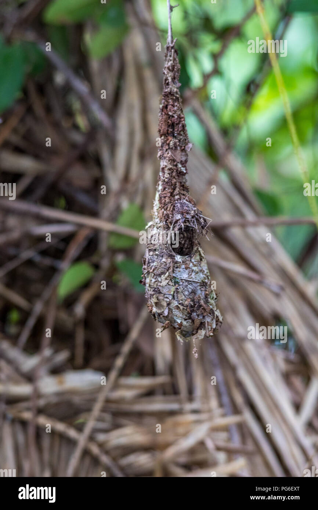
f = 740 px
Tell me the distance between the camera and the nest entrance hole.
about 863 mm
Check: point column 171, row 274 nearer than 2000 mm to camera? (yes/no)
yes
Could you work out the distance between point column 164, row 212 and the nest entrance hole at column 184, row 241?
about 43 mm
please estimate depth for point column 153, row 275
about 878 mm
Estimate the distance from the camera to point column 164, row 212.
about 849 mm
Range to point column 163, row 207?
about 849 mm
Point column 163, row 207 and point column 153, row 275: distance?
about 85 mm
